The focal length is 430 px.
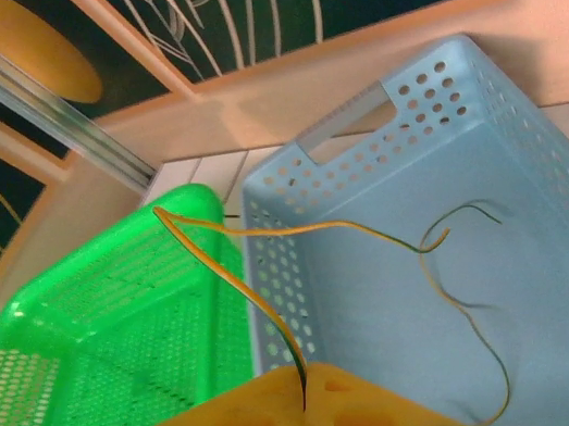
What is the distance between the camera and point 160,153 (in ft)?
2.20

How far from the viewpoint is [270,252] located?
13.59 inches

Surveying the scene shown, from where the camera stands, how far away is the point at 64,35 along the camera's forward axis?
1.578 ft

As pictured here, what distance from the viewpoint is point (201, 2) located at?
36.9 cm

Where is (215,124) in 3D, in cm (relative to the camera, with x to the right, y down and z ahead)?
(-8.4, -10.9, 53.5)

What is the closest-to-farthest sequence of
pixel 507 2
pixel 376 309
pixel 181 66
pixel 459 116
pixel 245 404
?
pixel 245 404
pixel 507 2
pixel 376 309
pixel 459 116
pixel 181 66

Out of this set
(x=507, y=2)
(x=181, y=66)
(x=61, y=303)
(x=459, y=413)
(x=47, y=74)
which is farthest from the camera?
(x=47, y=74)

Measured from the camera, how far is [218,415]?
70 millimetres

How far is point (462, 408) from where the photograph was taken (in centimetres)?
25.1

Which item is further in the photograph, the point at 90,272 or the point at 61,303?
the point at 61,303

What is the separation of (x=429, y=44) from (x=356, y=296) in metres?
0.20

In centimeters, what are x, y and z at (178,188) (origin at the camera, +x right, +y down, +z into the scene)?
(-9.8, -2.2, 40.3)

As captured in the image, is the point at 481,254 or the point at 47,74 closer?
the point at 481,254

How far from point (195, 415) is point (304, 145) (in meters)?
0.30

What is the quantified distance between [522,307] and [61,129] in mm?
637

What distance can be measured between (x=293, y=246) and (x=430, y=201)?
0.12 metres

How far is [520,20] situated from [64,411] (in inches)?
23.13

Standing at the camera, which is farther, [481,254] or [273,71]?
[273,71]

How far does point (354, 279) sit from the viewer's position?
0.35 metres

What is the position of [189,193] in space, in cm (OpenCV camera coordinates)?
(-8.5, -1.7, 38.9)

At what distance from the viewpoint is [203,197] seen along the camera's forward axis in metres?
0.38

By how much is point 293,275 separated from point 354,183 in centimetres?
10.1

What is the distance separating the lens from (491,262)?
28.7 cm
